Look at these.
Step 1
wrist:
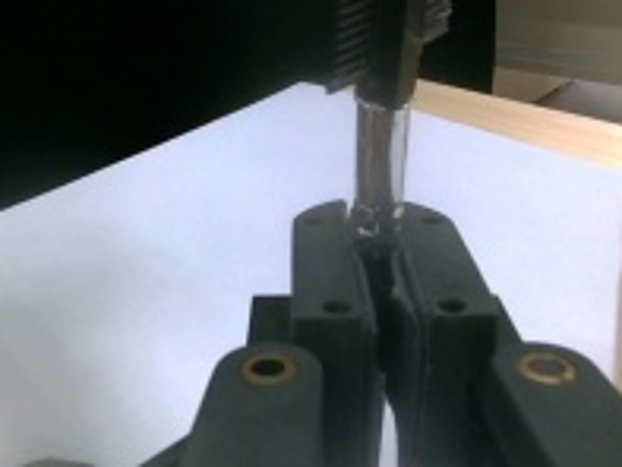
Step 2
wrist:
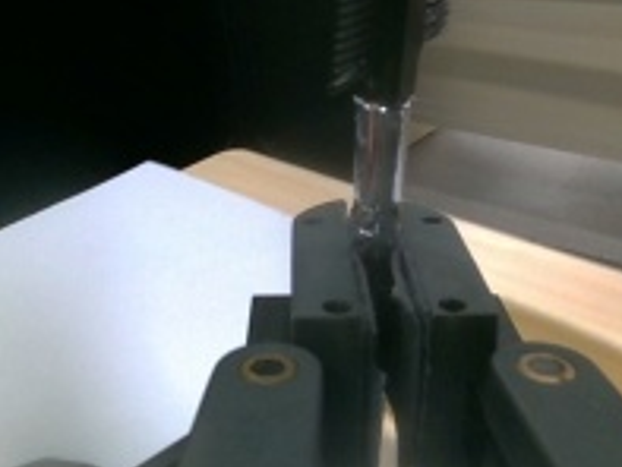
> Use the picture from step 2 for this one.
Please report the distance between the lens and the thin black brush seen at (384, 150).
~0.089 m
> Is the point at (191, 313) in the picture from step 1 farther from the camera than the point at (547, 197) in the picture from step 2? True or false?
false
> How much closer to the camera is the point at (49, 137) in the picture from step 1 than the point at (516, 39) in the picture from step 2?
0.430 m
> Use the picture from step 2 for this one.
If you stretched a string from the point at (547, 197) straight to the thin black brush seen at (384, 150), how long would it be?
~1.656 m
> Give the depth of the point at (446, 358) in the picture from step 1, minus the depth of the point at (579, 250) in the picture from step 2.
-1.575 m
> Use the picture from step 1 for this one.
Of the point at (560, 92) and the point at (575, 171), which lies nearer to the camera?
the point at (575, 171)
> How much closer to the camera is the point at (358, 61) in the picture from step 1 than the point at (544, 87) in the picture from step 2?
1.417 m
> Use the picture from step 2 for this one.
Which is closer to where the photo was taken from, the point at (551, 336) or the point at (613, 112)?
the point at (551, 336)
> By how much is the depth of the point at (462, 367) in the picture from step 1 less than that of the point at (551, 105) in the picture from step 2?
1.433 m
